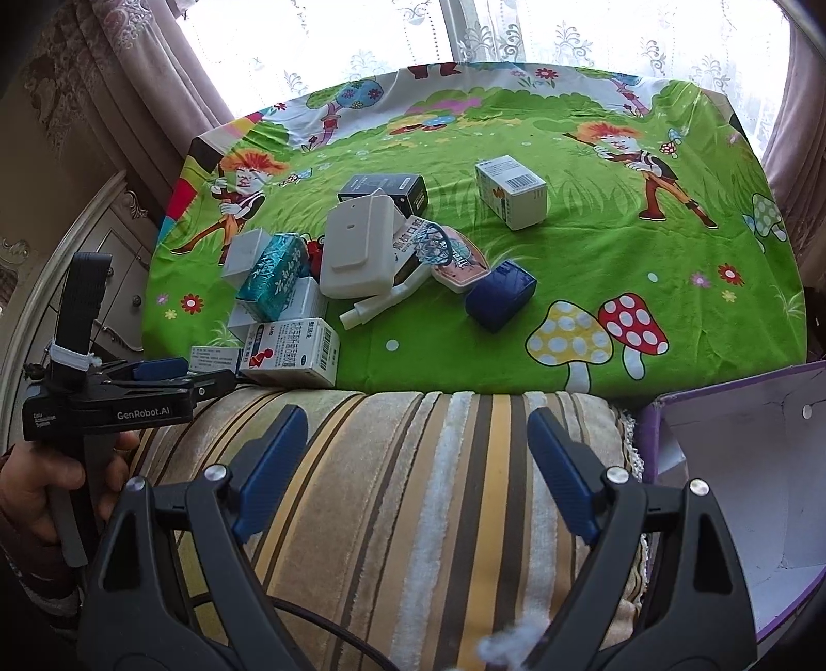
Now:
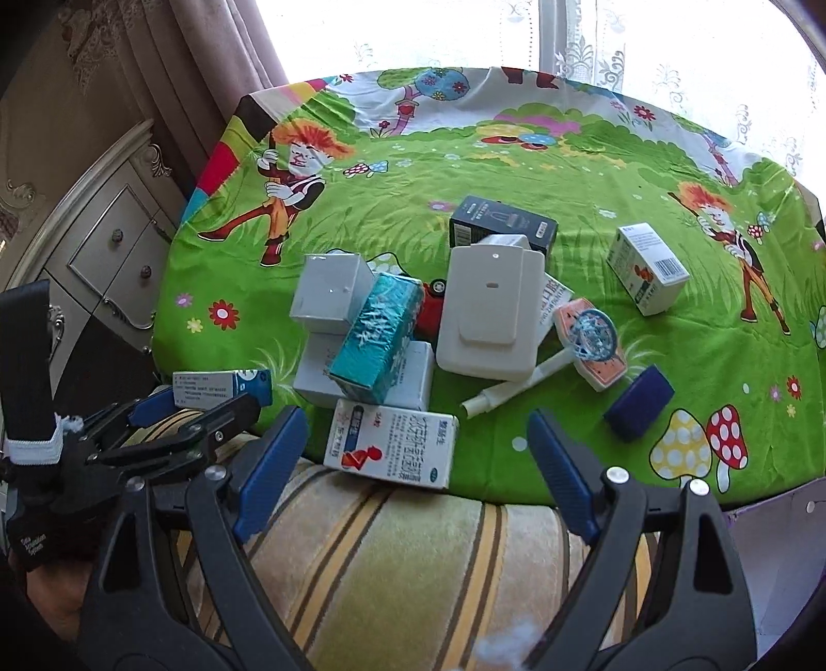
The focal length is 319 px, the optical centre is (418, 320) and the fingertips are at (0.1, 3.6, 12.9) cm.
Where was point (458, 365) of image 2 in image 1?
[333, 288]
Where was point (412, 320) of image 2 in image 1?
[292, 261]
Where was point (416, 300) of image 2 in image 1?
[295, 246]
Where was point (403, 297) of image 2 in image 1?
[284, 244]
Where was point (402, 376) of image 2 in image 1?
[292, 301]
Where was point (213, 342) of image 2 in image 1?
[185, 324]
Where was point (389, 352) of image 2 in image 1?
[271, 279]
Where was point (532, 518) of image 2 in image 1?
[393, 395]
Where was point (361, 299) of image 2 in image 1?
[260, 253]
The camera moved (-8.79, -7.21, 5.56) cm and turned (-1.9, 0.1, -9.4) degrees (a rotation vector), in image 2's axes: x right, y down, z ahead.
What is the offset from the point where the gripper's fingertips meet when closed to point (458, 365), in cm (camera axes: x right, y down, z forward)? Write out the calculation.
In image 1: (333, 288)
Lens distortion: small
With the camera's turn undone = (333, 288) rotated by (1.9, -0.1, 9.4) degrees = (339, 264)
Shift in x = 339 - 458 = -119 px
Pixels from centre = 339 - 418 = -79 px
Depth = (focal length * move right - pixels from centre * move ahead) / shift = (319 * (-8.79) - (-79) * 5.56) / (-119) = (-2804.01 - (-439.24)) / (-119) = -2364.77 / (-119) = 19.9 cm
Right of the camera = (x - centre x) * depth / focal length = (458 - 418) * 19.9 / 319 = 2.5 cm
Down from the camera = (y - centre y) * depth / focal length = (365 - 320) * 19.9 / 319 = 2.8 cm
From the fingertips = (right, down, depth) - fingertips = (2.5, 2.8, 19.9) - (0.1, 3.6, 12.9) = (2.4, -0.8, 7.0) cm
Between the fingers? no
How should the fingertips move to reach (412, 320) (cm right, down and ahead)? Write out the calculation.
In image 1: (292, 261)
Lens distortion: too large to triangulate
Depth ~ 18.1 cm
Right of the camera = (x - centre x) * depth / focal length = (412 - 418) * 18.1 / 319 = -0.3 cm
Down from the camera = (y - centre y) * depth / focal length = (320 - 320) * 18.1 / 319 = 0.0 cm
From the fingertips = (right, down, depth) - fingertips = (-0.3, 0.0, 18.1) - (0.1, 3.6, 12.9) = (-0.4, -3.6, 5.2) cm
Between the fingers? no
